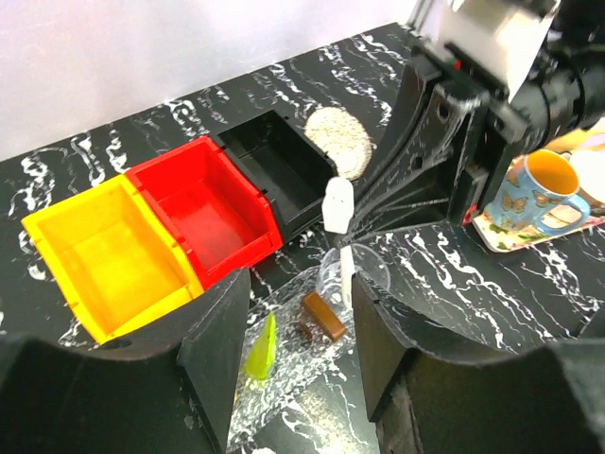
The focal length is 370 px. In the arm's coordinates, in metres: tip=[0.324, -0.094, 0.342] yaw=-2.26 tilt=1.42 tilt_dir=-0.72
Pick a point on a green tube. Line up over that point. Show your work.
Green tube: pixel (262, 349)
Going straight down, the gripper lands at: (256, 395)
Offset right in the picture ≈ -0.003 m
Offset up in the picture ≈ 0.018 m
Picture right, in the arm's axes = (cos(yaw), sin(yaw)) = (cos(-2.26), sin(-2.26)) = (-0.636, -0.772)
Picture up, in the arm's axes = (-sin(yaw), cos(yaw)) = (0.772, -0.636)
Move = offset right × picture right + offset up × picture up = -0.003 × (-0.636, -0.772) + 0.018 × (0.772, -0.636) = (0.016, -0.009) m
New position = tip + move = (0.324, -0.094) + (0.016, -0.009) = (0.340, -0.103) m
Length of the move = √(0.016² + (-0.009)²) = 0.018 m
Lined up to begin with (within 0.02 m)? 0.018 < 0.02, so yes
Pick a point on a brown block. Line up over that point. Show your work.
Brown block: pixel (323, 317)
Going straight down, the gripper lands at: (256, 395)
Offset right in the picture ≈ 0.064 m
Offset up in the picture ≈ 0.070 m
Picture right, in the arm's axes = (cos(yaw), sin(yaw)) = (cos(-2.26), sin(-2.26)) = (-0.636, -0.772)
Picture up, in the arm's axes = (-sin(yaw), cos(yaw)) = (0.772, -0.636)
Move = offset right × picture right + offset up × picture up = 0.064 × (-0.636, -0.772) + 0.070 × (0.772, -0.636) = (0.013, -0.094) m
New position = tip + move = (0.324, -0.094) + (0.013, -0.094) = (0.337, -0.188) m
Length of the move = √(0.013² + (-0.094)²) = 0.095 m
Lined up to begin with (within 0.02 m)? 0.095 ≥ 0.02, so no
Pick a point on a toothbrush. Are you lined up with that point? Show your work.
Toothbrush: pixel (337, 202)
Going straight down, the gripper lands at: (256, 395)
Offset right in the picture ≈ 0.027 m
Offset up in the picture ≈ 0.065 m
Picture right, in the arm's axes = (cos(yaw), sin(yaw)) = (cos(-2.26), sin(-2.26)) = (-0.636, -0.772)
Picture up, in the arm's axes = (-sin(yaw), cos(yaw)) = (0.772, -0.636)
Move = offset right × picture right + offset up × picture up = 0.027 × (-0.636, -0.772) + 0.065 × (0.772, -0.636) = (0.033, -0.062) m
New position = tip + move = (0.324, -0.094) + (0.033, -0.062) = (0.357, -0.156) m
Length of the move = √(0.033² + (-0.062)²) = 0.070 m
Lined up (within 0.02 m)? 0.070 ≥ 0.02, so no
